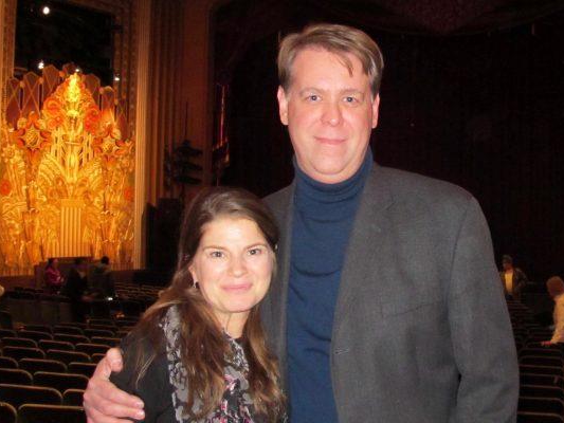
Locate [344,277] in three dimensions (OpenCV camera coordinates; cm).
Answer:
(16, 17, 178)

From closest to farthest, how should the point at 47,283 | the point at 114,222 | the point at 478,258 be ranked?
the point at 478,258, the point at 47,283, the point at 114,222

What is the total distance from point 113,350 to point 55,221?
14.4 meters

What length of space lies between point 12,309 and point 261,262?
1036cm

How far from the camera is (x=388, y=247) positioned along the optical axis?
179 cm

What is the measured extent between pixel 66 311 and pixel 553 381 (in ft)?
24.5

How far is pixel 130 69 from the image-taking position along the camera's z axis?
17.0m

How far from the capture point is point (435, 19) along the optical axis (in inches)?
614

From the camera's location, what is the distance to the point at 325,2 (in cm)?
1602

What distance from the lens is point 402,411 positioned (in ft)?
5.59

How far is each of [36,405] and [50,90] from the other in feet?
42.1

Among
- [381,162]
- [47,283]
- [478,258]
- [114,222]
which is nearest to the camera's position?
[478,258]

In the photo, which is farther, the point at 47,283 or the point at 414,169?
the point at 414,169

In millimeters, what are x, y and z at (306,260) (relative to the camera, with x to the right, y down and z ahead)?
(66, 133, 1919)

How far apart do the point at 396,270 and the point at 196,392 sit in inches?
22.6

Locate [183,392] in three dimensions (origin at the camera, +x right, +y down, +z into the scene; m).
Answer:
(-0.24, 0.44, 1.71)

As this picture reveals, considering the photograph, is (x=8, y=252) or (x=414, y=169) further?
(x=414, y=169)

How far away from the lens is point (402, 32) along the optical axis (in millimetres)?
16211

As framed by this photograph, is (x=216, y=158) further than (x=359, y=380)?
Yes

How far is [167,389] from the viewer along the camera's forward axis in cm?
172

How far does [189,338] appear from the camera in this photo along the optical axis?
1.76 meters

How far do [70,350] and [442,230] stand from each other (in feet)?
17.2

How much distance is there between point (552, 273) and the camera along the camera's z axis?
18794 mm
